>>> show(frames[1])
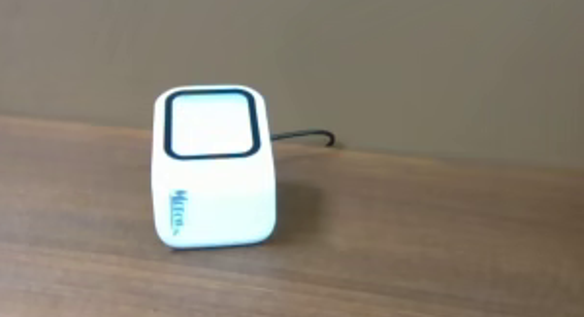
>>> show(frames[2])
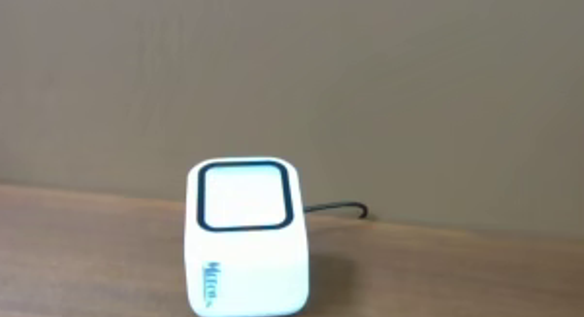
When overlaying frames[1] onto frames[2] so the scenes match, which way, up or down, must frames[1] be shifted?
down

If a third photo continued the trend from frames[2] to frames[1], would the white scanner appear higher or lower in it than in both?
higher

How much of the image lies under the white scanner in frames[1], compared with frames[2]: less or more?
more

